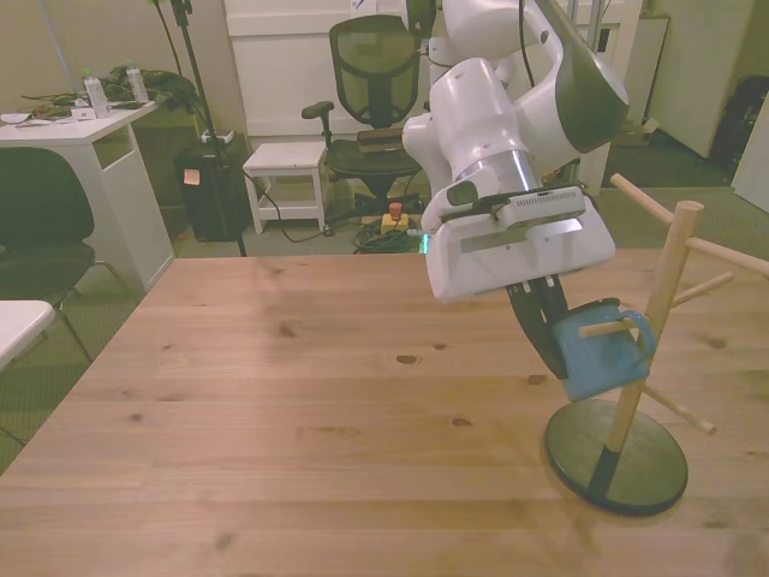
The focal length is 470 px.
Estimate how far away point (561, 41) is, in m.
0.53
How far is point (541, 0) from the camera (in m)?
0.56
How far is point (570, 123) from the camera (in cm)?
49.7
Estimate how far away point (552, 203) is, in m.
0.50
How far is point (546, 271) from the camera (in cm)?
47.5
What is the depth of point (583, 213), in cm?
50.0
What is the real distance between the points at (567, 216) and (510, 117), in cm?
12.0
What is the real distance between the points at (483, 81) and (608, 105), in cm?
12.8
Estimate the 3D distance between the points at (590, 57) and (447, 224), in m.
0.23
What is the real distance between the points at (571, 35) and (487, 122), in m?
0.15
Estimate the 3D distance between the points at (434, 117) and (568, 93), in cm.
14.0
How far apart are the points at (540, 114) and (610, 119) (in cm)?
7.1
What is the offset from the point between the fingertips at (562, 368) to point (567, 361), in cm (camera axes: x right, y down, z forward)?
0.2, -0.8, -0.8
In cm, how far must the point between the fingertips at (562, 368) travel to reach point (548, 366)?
1.3
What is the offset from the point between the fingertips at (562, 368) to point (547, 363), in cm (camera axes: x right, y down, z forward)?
-1.4, -0.4, 0.5
